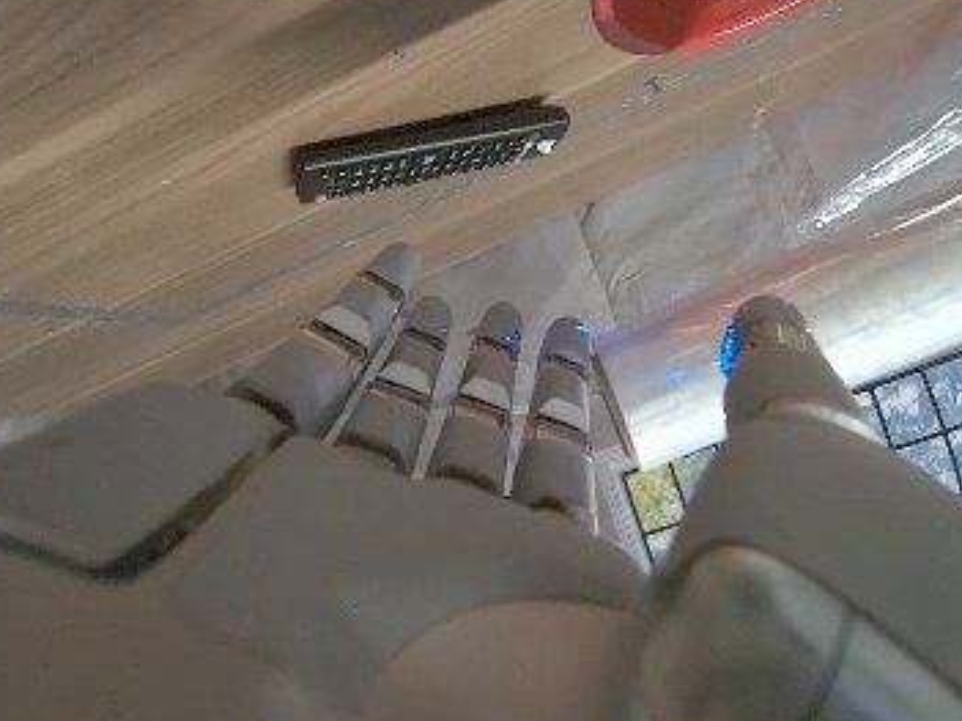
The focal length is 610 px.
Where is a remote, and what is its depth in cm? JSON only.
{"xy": [431, 154], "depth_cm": 34.6}
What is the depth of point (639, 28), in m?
0.23
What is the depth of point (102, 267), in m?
0.36
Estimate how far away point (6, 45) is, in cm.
18.8
